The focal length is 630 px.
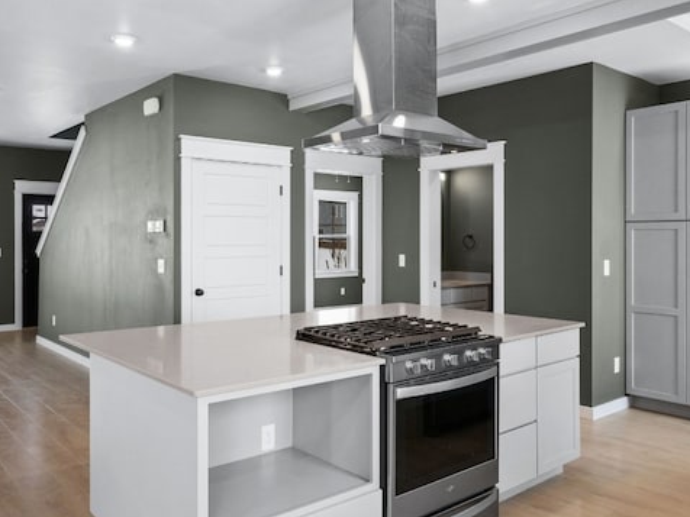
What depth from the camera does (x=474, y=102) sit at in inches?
212

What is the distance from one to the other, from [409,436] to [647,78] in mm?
3929

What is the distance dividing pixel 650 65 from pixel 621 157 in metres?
0.67

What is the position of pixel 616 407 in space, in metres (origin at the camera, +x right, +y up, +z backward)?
(2.05, -1.13, -4.82)

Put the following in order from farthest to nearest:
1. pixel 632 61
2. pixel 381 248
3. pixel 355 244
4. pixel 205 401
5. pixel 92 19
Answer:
pixel 355 244 → pixel 381 248 → pixel 632 61 → pixel 92 19 → pixel 205 401

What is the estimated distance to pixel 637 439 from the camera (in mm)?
4178

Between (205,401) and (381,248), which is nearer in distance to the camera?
(205,401)

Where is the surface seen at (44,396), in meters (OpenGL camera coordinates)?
(-2.50, -1.14, -5.13)

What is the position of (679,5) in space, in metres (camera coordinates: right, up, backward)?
(1.63, 1.24, -3.17)

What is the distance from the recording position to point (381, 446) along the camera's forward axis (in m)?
2.43

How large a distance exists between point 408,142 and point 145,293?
3.12m

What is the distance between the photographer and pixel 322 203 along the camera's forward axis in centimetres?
744

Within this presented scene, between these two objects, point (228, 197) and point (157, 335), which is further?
point (228, 197)

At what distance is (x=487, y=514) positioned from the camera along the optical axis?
2856 mm

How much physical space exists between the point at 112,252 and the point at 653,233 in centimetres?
462

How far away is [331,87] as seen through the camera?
5.12 metres

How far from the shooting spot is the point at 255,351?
2.53m

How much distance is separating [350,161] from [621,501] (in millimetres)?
3758

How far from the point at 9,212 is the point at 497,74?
7016mm

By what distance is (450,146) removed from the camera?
10.4ft

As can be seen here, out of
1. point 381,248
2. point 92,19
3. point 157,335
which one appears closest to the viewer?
point 157,335

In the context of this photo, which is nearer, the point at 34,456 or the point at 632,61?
the point at 34,456

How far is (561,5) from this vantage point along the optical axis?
11.4 ft
